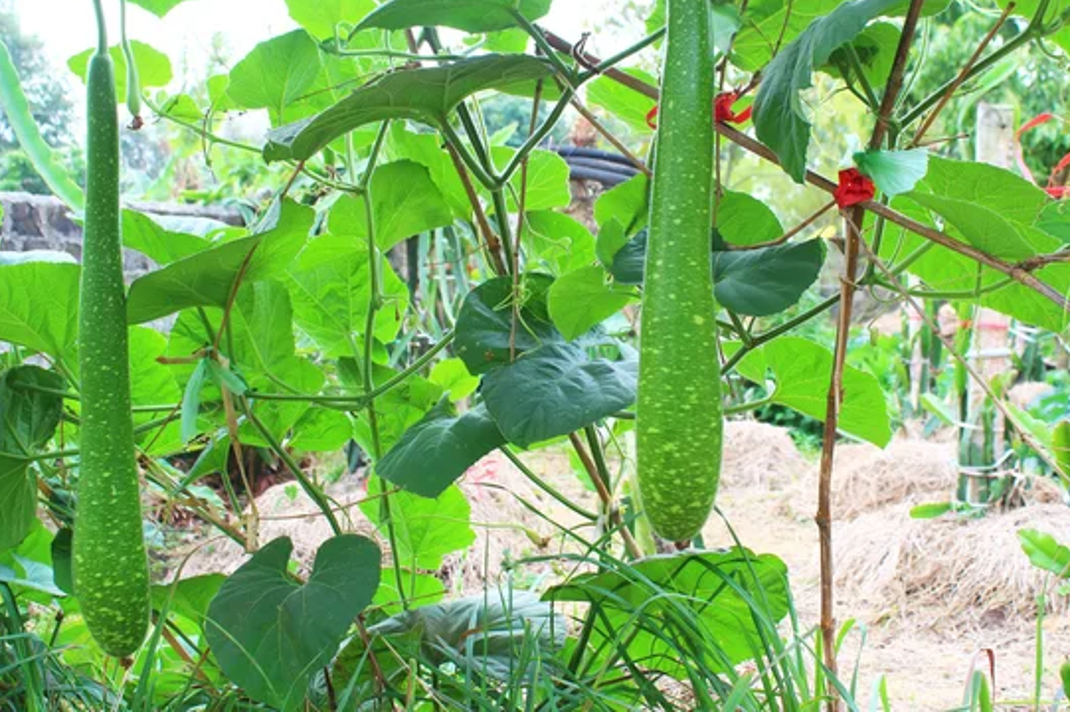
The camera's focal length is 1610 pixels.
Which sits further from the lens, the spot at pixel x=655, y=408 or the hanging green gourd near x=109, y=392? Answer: The hanging green gourd near x=109, y=392, by depth.
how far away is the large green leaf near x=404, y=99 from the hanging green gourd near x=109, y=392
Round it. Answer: approx 0.3 m
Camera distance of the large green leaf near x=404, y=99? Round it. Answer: It's 1.3 m away.
